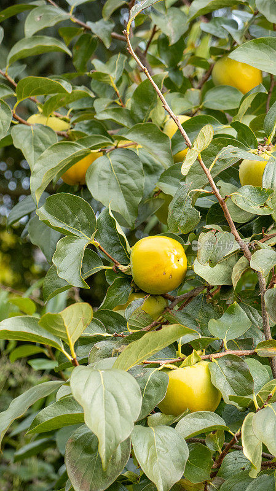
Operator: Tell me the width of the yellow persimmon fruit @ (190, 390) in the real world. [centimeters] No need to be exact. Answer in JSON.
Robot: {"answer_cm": 6}
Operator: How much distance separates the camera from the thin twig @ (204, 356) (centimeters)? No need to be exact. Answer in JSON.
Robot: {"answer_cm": 76}
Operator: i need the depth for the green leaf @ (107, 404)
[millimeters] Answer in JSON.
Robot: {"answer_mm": 603}
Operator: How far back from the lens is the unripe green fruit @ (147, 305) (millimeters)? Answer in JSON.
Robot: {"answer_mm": 847}
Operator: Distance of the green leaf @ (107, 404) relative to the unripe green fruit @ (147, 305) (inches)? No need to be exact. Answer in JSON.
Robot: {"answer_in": 10}
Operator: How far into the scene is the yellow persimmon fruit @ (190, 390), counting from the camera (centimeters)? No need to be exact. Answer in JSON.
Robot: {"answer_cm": 74}
